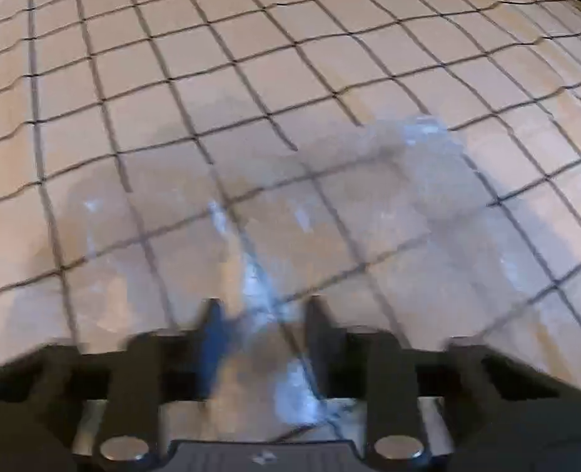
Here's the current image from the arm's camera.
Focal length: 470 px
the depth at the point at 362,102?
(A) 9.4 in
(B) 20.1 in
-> A
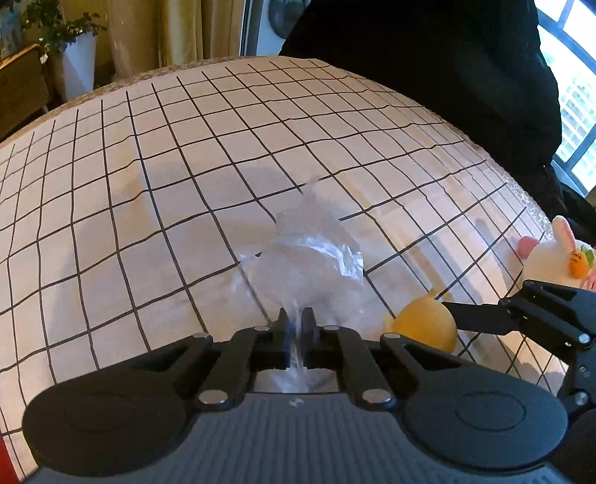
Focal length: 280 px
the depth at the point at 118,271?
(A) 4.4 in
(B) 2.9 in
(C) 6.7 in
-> C
